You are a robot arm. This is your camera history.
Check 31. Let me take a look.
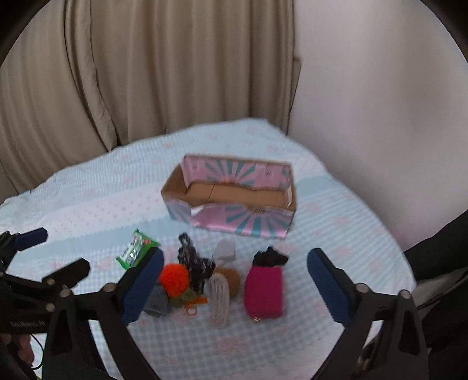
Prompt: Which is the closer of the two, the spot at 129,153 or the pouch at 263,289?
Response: The pouch at 263,289

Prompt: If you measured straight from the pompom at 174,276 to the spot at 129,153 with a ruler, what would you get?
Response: ~63.1 cm

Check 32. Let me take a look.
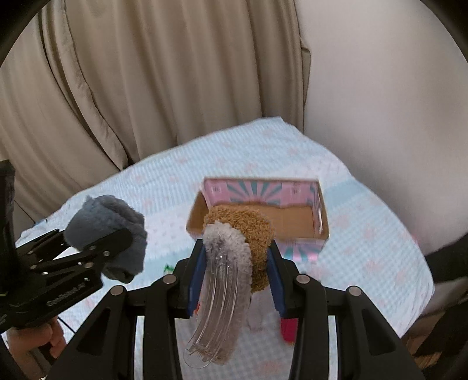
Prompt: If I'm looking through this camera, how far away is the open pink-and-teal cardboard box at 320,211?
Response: ~38.0 cm

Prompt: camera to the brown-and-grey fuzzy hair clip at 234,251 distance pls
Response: ~9.4 cm

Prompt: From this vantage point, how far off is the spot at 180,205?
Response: ~58.3 cm

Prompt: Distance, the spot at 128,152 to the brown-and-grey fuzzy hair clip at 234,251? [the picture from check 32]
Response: ~98.5 cm

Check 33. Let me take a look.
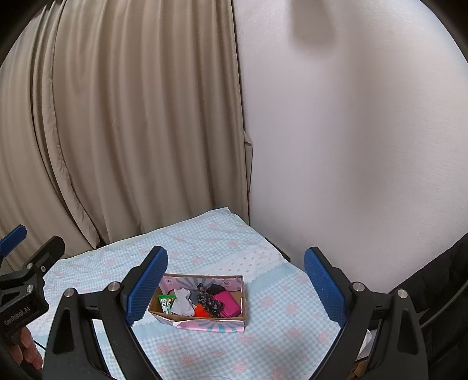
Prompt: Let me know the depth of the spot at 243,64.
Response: ~81.2 cm

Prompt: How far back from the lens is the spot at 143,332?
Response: ~44.9 cm

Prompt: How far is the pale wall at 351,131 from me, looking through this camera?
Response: ~46.9 cm

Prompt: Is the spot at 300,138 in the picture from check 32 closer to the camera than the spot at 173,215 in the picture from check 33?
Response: Yes

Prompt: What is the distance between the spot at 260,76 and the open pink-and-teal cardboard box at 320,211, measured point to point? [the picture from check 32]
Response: ~79.6 cm

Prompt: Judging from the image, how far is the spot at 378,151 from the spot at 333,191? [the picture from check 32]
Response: ~30.7 cm

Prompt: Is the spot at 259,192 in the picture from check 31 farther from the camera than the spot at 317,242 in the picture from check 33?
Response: No

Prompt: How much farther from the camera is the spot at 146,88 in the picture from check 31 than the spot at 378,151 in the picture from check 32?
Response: 15.6 cm

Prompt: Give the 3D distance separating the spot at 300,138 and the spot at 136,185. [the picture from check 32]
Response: ~73.8 cm

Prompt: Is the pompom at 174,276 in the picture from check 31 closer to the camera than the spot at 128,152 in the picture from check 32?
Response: Yes

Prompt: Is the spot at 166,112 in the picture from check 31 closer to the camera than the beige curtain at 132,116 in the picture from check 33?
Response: No

